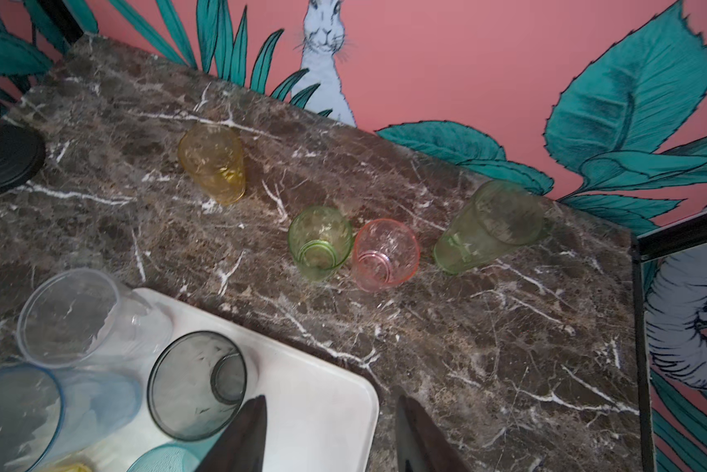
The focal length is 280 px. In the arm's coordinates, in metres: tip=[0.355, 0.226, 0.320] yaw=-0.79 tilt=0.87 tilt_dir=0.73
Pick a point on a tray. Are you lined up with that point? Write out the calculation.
Tray: pixel (322, 403)
Where the gripper would land if lowered straight down: (312, 390)
Gap right in the picture ≈ 0.014 m
Gap up in the picture ≈ -0.015 m
Picture right, in the arm's axes = (cos(yaw), sin(yaw)) = (cos(-0.79), sin(-0.79)) = (0.704, -0.710)
Picture up, in the arm's axes = (-sin(yaw), cos(yaw)) = (0.710, 0.704)
Move = gap right · picture right + gap up · picture up = 0.014 · (0.704, -0.710) + (-0.015) · (0.710, 0.704) = (-0.001, -0.020) m
Goal = tip + move = (0.355, 0.226) + (-0.001, -0.020) = (0.354, 0.206) m
Distance to move = √((-0.001)² + (-0.020)²) = 0.02002 m
Lined up (within 0.02 m)? 0.02002 ≥ 0.02, so no
